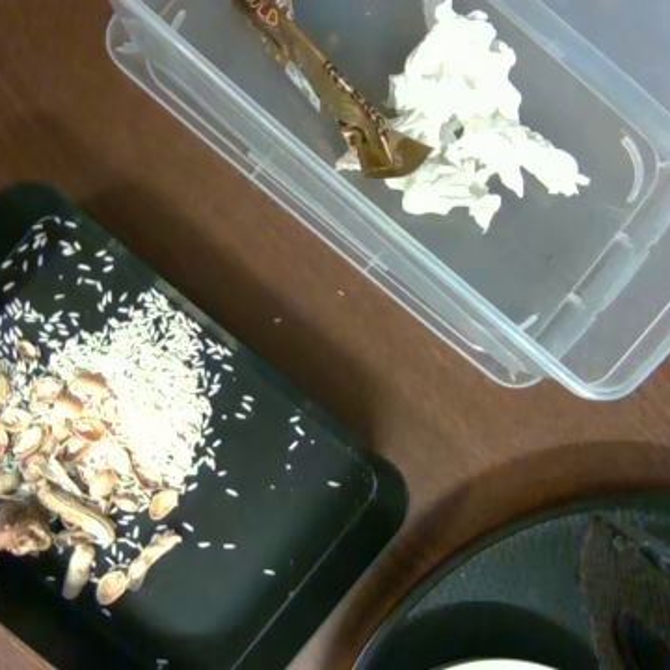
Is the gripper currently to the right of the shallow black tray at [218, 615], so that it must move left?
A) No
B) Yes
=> B
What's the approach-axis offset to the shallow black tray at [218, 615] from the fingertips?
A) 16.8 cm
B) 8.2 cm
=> A
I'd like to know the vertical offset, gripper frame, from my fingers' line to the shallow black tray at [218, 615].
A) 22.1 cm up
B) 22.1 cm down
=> B
